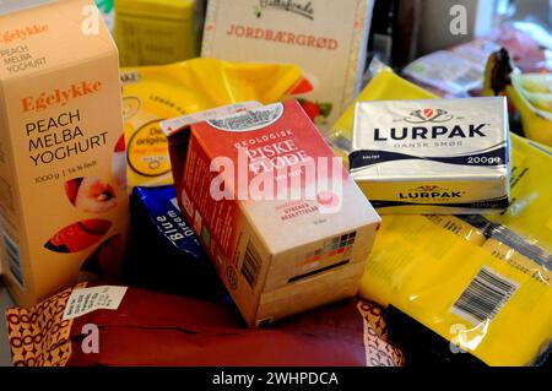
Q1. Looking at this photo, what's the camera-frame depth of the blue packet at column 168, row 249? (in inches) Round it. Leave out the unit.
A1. 28

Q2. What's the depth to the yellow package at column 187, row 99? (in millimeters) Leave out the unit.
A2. 836

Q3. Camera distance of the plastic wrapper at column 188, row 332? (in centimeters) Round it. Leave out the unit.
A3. 65

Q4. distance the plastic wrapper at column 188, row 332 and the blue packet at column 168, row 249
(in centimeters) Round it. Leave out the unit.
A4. 9

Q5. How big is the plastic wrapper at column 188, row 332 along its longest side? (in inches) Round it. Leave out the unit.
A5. 9

